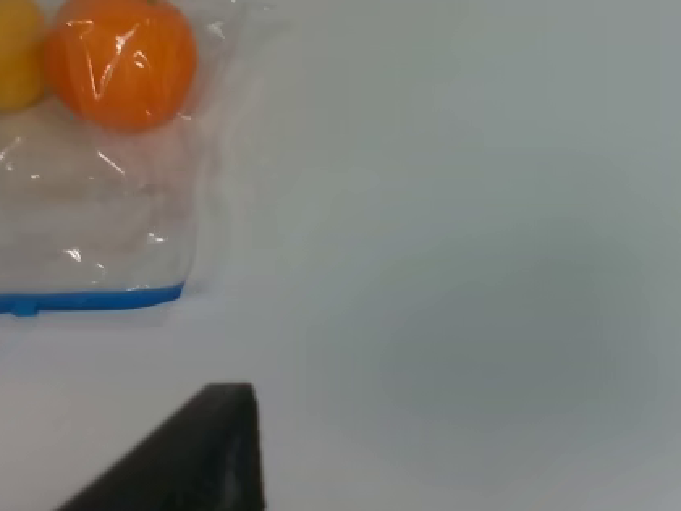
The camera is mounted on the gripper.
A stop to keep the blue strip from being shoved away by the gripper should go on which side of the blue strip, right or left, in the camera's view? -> left
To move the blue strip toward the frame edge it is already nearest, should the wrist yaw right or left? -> right
